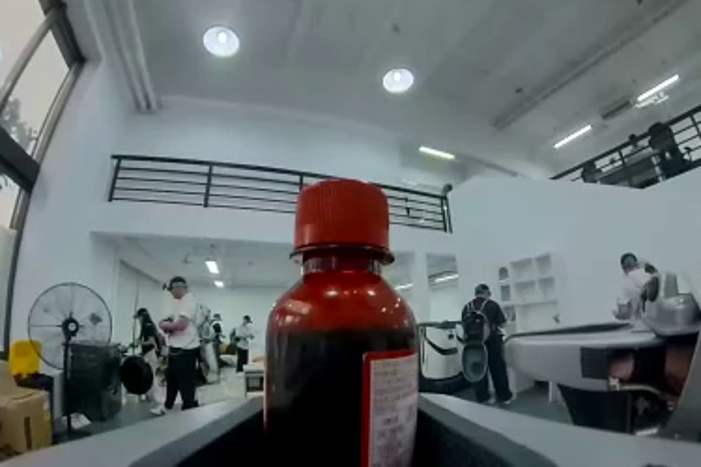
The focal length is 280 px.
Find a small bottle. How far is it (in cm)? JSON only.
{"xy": [341, 382], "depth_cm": 7.7}
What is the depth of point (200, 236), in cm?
390.4
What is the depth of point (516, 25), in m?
3.322
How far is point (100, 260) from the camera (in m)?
3.489
